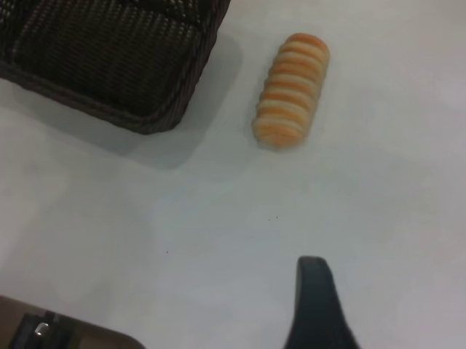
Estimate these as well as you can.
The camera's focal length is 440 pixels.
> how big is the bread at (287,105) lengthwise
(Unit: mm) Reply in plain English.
Estimated 134 mm.
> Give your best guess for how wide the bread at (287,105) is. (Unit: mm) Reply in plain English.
Something like 61 mm.
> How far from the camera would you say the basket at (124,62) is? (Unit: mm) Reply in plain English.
Estimated at 517 mm.
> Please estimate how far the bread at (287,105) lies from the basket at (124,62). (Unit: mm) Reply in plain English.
About 198 mm, straight-line.
